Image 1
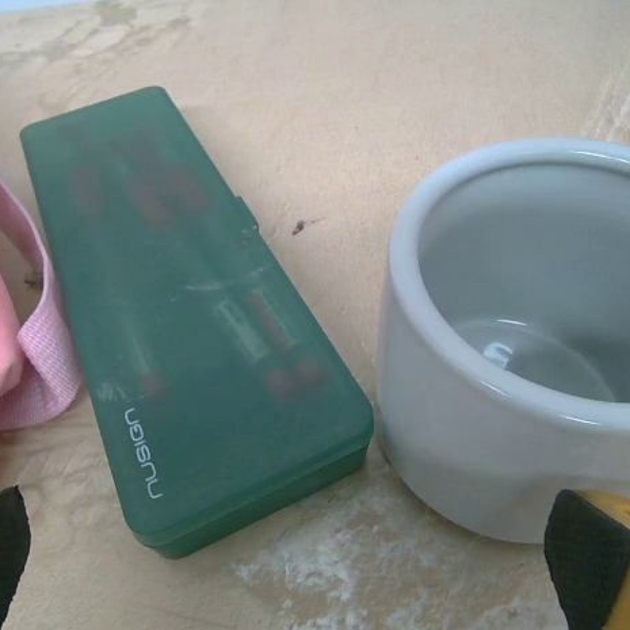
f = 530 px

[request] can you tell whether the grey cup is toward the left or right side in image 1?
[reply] right
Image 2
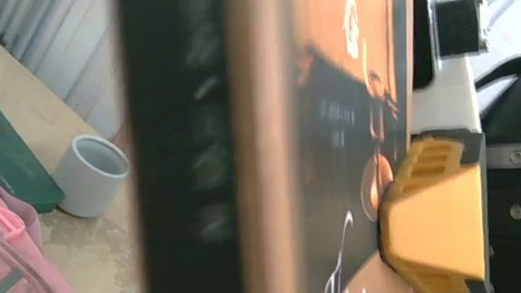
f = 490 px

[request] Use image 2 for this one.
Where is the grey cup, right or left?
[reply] left
